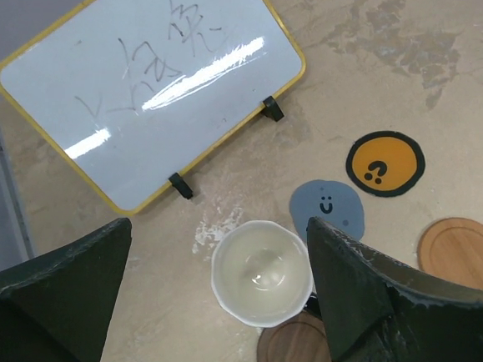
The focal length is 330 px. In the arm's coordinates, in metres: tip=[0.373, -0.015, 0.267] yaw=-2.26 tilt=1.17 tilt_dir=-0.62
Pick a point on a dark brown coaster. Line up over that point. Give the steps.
Dark brown coaster: at (294, 344)
Going straight down, the gripper lands at: (258, 258)
Error right in the image ≈ 0.033 m
Error up in the image ≈ -0.089 m
Image right, in the arm's axes = (cos(yaw), sin(yaw)) = (cos(-2.26), sin(-2.26)) = (-0.636, -0.772)
Image up, in the arm's axes = (-sin(yaw), cos(yaw)) = (0.772, -0.636)
Move = error right * image right + error up * image up = 0.033 * (-0.636, -0.772) + (-0.089) * (0.772, -0.636) = (-0.090, 0.031) m
New position = tip + move = (0.373, -0.015) + (-0.090, 0.031) = (0.283, 0.016) m
Length of the move = sqrt((-0.090)^2 + 0.031^2) = 0.095 m
Lined up before moving (within 0.02 m)? 0.095 >= 0.02, so no
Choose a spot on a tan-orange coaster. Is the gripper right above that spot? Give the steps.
Tan-orange coaster: at (457, 248)
Going straight down, the gripper lands at: (258, 258)
Error right in the image ≈ 0.215 m
Error up in the image ≈ 0.008 m
Image right, in the arm's axes = (cos(yaw), sin(yaw)) = (cos(-2.26), sin(-2.26)) = (-0.636, -0.772)
Image up, in the arm's axes = (-sin(yaw), cos(yaw)) = (0.772, -0.636)
Move = error right * image right + error up * image up = 0.215 * (-0.636, -0.772) + 0.008 * (0.772, -0.636) = (-0.131, -0.171) m
New position = tip + move = (0.373, -0.015) + (-0.131, -0.171) = (0.242, -0.186) m
Length of the move = sqrt((-0.131)^2 + (-0.171)^2) = 0.215 m
Lined up (within 0.02 m)? 0.215 >= 0.02, so no
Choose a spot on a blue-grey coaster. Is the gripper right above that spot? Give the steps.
Blue-grey coaster: at (333, 201)
Going straight down, the gripper lands at: (258, 258)
Error right in the image ≈ 0.089 m
Error up in the image ≈ 0.065 m
Image right, in the arm's axes = (cos(yaw), sin(yaw)) = (cos(-2.26), sin(-2.26)) = (-0.636, -0.772)
Image up, in the arm's axes = (-sin(yaw), cos(yaw)) = (0.772, -0.636)
Move = error right * image right + error up * image up = 0.089 * (-0.636, -0.772) + 0.065 * (0.772, -0.636) = (-0.006, -0.110) m
New position = tip + move = (0.373, -0.015) + (-0.006, -0.110) = (0.367, -0.125) m
Length of the move = sqrt((-0.006)^2 + (-0.110)^2) = 0.110 m
Lined up (within 0.02 m)? 0.110 >= 0.02, so no
